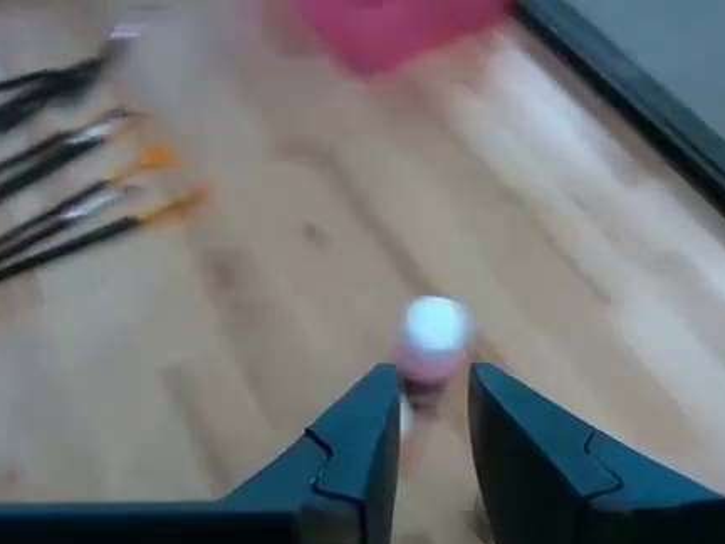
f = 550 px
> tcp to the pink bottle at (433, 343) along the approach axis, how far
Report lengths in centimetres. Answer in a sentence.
In the gripper's forward direction, the gap from the tips to the pink bottle at (433, 343) measures 12.3cm.
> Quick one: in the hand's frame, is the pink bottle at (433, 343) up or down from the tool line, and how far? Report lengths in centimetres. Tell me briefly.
It's 4.8cm down in the gripper's frame.
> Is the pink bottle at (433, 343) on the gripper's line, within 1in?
Nope
